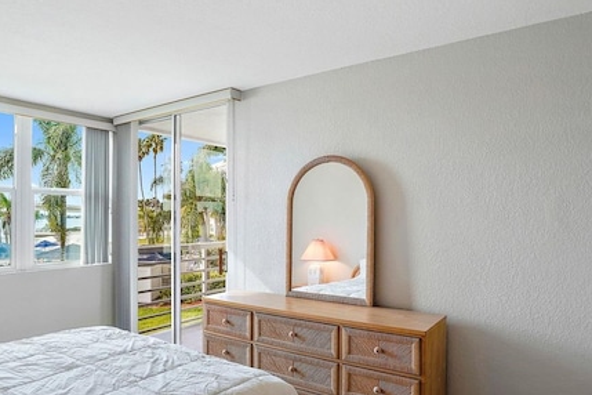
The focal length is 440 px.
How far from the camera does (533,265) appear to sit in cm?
255

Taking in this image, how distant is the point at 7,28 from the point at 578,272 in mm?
3387

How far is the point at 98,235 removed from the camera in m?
4.44

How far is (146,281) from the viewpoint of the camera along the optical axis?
4.58m

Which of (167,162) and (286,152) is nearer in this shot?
(286,152)

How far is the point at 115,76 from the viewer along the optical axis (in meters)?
3.31

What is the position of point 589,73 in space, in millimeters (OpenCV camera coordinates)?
(1517, -632, 2477)

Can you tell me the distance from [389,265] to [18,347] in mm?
2250

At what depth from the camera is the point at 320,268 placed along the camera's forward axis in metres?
3.22

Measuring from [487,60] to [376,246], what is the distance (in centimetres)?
131

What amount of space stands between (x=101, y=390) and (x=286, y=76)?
100 inches

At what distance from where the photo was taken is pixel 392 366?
2.43m

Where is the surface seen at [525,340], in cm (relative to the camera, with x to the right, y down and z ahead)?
(128, 81, 254)

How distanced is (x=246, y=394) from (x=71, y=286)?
3115 mm

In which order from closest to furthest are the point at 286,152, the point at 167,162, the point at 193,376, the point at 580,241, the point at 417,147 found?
the point at 193,376 → the point at 580,241 → the point at 417,147 → the point at 286,152 → the point at 167,162

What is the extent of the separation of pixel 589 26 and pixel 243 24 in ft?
5.94

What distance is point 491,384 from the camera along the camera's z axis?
261 centimetres

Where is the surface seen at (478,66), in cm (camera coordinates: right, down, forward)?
(107, -77, 279)

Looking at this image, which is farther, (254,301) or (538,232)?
(254,301)

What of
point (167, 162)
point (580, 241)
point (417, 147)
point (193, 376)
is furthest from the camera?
point (167, 162)

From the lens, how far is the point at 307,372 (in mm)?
2696

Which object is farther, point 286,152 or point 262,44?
point 286,152

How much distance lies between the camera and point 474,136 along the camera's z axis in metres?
2.77
